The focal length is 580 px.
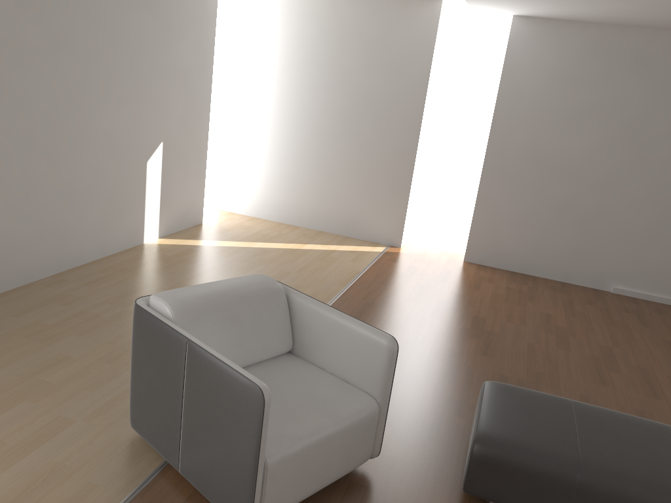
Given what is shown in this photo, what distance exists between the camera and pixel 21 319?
3.63 metres

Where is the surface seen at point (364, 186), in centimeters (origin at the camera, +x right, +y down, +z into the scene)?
(32, -73, 646)

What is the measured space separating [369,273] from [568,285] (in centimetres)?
212

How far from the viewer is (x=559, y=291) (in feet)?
18.7

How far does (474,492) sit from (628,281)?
4181 mm

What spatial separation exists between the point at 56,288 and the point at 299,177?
3175mm

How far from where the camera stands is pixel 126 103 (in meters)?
4.78

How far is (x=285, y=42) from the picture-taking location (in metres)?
6.37

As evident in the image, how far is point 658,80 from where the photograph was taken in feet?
17.6

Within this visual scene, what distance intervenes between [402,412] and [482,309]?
78.6 inches

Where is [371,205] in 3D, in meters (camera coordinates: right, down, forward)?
(0.40, -0.52, 6.49)

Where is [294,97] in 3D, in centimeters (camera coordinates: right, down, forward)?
(-46, -171, 648)

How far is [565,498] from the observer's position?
2324 millimetres

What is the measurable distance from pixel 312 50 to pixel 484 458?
501cm

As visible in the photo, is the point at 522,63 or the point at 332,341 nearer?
the point at 332,341

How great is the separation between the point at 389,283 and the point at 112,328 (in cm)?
247

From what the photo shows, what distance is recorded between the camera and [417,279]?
5.46 metres

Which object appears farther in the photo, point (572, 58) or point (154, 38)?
point (572, 58)

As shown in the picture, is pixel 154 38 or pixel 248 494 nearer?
pixel 248 494

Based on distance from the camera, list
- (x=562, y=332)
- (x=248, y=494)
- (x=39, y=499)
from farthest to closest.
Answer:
1. (x=562, y=332)
2. (x=39, y=499)
3. (x=248, y=494)

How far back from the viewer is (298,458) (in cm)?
217

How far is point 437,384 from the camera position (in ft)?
11.6

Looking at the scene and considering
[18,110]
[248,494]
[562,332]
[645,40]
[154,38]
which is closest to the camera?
[248,494]
